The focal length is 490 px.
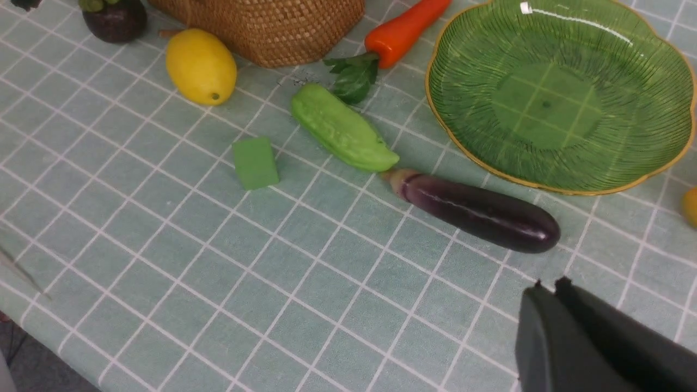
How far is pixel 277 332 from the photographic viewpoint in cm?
41.5

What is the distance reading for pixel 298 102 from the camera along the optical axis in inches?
18.68

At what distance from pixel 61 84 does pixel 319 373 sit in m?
0.43

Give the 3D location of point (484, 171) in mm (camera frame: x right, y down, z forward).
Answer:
(120, -32, 472)

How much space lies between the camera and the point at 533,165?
0.47m

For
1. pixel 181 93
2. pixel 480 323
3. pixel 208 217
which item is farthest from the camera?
pixel 181 93

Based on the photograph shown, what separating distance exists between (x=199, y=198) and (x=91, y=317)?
13.8 centimetres

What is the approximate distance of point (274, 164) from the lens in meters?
0.46

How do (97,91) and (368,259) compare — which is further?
(97,91)

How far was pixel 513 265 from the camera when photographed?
0.43 metres

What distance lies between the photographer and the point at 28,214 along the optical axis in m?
0.48

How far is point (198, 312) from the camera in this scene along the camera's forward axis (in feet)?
1.40

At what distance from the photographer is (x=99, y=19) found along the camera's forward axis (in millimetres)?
536

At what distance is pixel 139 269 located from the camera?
44.5cm

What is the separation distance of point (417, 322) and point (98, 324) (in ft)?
0.89

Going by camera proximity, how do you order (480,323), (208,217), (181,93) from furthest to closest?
(181,93) > (208,217) > (480,323)

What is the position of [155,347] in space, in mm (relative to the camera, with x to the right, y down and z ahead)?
(-170, 119, 413)

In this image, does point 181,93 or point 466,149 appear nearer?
point 466,149

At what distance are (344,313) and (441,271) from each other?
0.302ft

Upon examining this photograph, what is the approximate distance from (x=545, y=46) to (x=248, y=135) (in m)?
0.33

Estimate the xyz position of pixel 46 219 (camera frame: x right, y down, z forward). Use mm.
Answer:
(-298, 14, 473)

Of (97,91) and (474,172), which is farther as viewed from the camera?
(97,91)

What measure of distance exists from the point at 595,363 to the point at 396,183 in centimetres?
37.4
